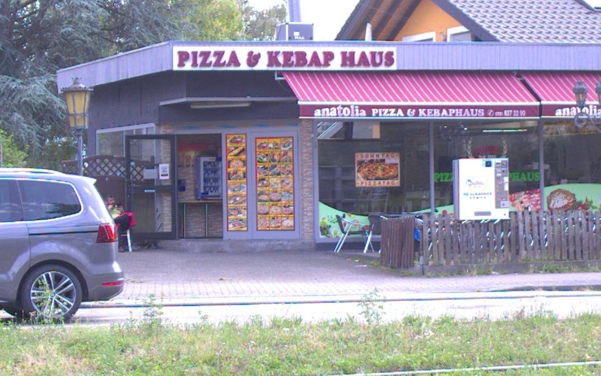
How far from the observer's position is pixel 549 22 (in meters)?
45.0

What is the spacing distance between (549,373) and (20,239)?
7784mm

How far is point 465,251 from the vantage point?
105ft

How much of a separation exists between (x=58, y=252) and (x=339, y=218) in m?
16.4

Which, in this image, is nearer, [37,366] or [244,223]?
[37,366]

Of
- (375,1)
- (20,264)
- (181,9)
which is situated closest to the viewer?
(20,264)

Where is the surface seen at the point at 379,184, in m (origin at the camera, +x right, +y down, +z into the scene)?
(1.53, -0.06, 36.98)

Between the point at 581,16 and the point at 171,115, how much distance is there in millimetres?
12294

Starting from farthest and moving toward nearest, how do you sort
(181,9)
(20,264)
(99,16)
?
(181,9), (99,16), (20,264)

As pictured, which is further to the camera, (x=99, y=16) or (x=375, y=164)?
(x=99, y=16)

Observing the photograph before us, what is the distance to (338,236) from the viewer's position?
36807 mm

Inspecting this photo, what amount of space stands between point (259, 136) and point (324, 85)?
3005 mm

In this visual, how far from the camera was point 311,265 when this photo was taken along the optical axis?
33.5 m

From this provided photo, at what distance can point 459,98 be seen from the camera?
35.3 metres

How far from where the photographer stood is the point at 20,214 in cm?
2065

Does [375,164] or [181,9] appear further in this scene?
[181,9]

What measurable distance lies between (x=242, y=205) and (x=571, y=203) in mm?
6564

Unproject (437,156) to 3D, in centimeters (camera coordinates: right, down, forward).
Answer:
(308, -72, 4292)

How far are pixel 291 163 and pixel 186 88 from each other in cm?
255

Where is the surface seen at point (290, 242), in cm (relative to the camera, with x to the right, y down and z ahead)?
(-19, 104, 3656)

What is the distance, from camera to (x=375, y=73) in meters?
35.8

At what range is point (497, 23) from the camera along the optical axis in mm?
44261

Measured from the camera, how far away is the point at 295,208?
122ft
